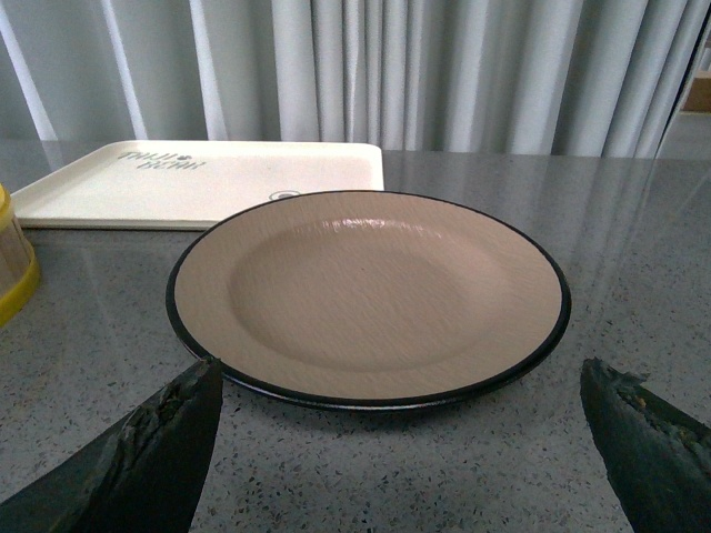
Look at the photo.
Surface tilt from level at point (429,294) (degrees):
9
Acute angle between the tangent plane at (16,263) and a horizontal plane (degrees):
88
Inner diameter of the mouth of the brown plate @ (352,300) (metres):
0.202
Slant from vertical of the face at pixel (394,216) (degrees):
53
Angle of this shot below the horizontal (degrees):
30
